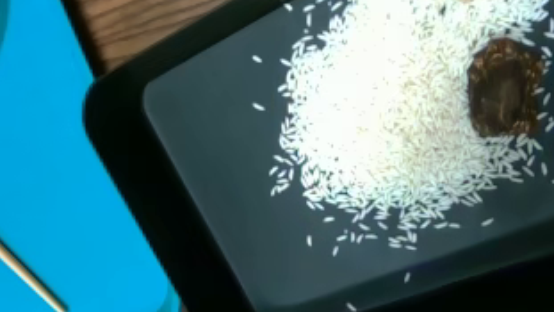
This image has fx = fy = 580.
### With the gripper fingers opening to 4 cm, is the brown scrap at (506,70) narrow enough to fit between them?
yes

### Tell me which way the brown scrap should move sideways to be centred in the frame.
left

